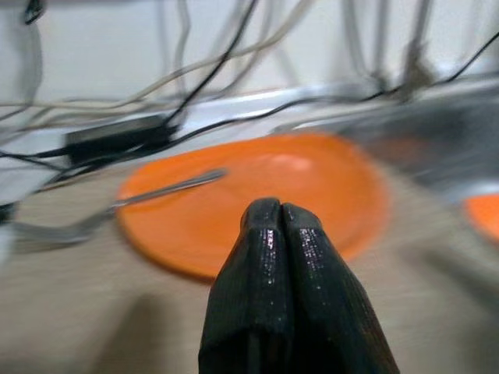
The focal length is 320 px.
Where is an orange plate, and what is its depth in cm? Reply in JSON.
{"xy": [185, 230], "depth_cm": 24.6}
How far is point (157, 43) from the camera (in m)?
0.42
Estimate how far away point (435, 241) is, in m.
0.21
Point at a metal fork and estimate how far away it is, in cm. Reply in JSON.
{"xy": [80, 231], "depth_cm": 25.1}
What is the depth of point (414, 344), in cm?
15.4
